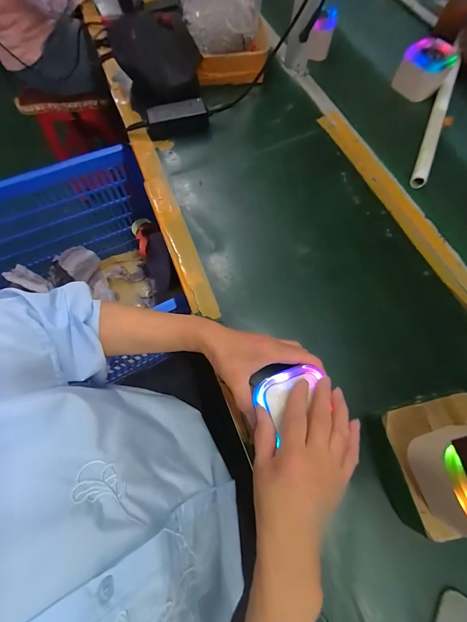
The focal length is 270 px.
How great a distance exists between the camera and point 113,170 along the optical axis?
0.70 m

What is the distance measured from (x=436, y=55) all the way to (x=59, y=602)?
3.169 ft

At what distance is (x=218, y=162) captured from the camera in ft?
1.67

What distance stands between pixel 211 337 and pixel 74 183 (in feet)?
2.13

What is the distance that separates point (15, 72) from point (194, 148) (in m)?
0.82

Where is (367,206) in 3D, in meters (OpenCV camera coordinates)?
(0.243, -0.192, 0.475)

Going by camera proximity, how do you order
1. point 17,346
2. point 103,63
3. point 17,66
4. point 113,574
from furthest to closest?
point 17,66
point 103,63
point 17,346
point 113,574

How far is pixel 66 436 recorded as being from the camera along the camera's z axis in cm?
22.2

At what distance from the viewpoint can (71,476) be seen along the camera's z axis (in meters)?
0.21

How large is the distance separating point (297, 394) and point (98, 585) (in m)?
0.21

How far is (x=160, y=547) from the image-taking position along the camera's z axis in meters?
0.23

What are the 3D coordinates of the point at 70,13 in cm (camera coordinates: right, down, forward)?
(-45.2, -83.0, 71.0)

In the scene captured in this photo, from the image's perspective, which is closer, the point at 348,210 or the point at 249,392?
the point at 249,392

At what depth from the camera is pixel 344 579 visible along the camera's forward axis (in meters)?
0.35

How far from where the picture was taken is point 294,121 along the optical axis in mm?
547

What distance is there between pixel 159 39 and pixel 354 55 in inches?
17.78

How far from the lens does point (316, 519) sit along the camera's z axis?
22.5cm

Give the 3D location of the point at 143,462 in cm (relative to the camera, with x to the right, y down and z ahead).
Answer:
(-8.9, 15.0, 27.3)

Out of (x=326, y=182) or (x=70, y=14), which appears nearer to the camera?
(x=326, y=182)

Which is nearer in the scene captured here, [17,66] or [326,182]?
[326,182]

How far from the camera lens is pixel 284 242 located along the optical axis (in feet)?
1.49

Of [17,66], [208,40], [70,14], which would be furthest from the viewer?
[17,66]

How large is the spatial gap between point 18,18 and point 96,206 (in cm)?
55.7
